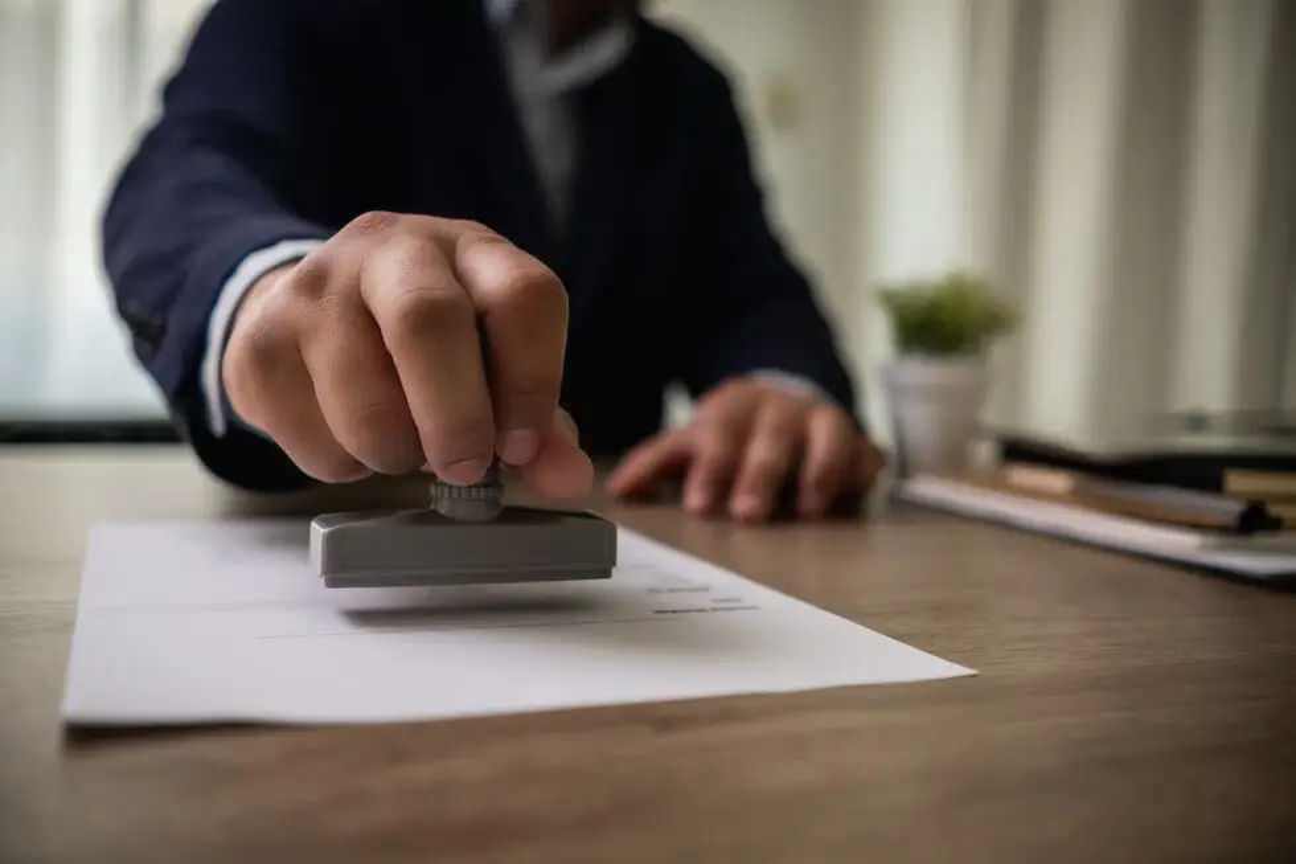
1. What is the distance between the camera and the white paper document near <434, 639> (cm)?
47.6
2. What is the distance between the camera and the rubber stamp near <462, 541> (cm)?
50.5
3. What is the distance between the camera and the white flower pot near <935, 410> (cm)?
101.9
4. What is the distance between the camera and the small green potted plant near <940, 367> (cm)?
101.9
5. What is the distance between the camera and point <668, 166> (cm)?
118.6
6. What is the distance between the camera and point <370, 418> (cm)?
50.3
